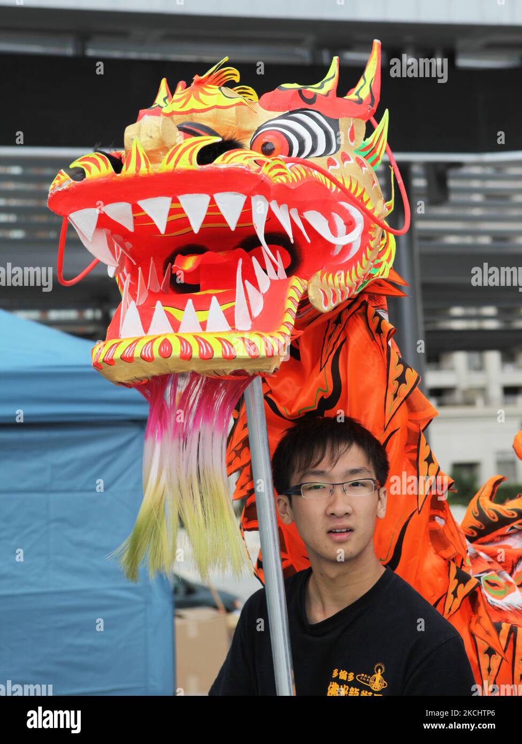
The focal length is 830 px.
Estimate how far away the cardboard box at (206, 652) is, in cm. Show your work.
Edges: (205, 608), (205, 695)
Real size ≈ 34.5 cm
Size in pixels = 695 - 608 = 87 px
Distance = focal length * real size / size in pixels = 830 * 34.5 / 87 = 329.1 cm
